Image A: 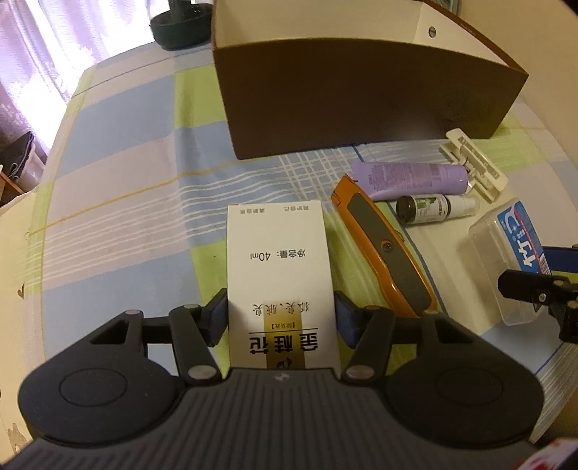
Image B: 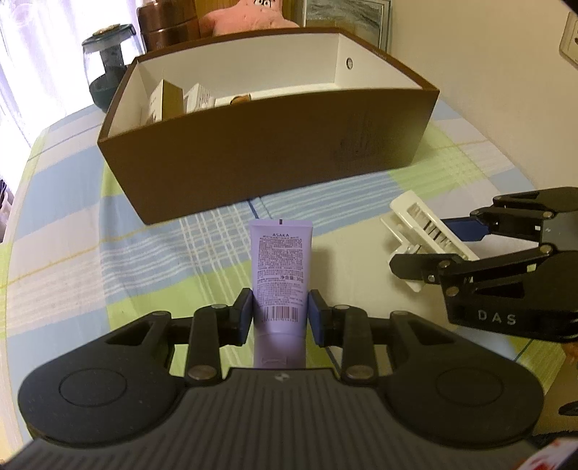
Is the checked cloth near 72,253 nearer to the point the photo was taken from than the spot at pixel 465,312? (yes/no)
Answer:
no
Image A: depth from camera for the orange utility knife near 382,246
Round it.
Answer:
The camera's distance to the orange utility knife near 382,246 comes out to 19 cm.
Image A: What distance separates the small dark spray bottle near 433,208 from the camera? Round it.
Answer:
In camera coordinates, the small dark spray bottle near 433,208 has a depth of 20 cm.
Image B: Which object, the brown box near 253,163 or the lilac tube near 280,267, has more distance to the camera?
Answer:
From the camera's viewpoint, the farther of the brown box near 253,163 and the lilac tube near 280,267 is the brown box.
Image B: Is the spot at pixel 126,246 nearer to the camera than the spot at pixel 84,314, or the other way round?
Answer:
Comparing the spot at pixel 84,314 and the spot at pixel 126,246, the smaller distance from the camera belongs to the spot at pixel 84,314.
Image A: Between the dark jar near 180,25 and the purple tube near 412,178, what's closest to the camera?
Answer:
Between the purple tube near 412,178 and the dark jar near 180,25, the nearer to the camera turns out to be the purple tube.
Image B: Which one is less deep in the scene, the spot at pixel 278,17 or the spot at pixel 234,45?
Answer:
Comparing the spot at pixel 278,17 with the spot at pixel 234,45, the nearer to the camera is the spot at pixel 234,45.
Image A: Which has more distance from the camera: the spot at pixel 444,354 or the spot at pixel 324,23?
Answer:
Depth comparison of the spot at pixel 324,23 and the spot at pixel 444,354: the farther is the spot at pixel 324,23.
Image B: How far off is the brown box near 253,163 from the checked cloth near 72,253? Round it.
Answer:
A straight line from the checked cloth near 72,253 to the brown box near 253,163 would be 23 cm long.
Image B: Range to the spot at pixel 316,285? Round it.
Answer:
Along the camera's viewing axis, the spot at pixel 316,285 is 24 cm out.
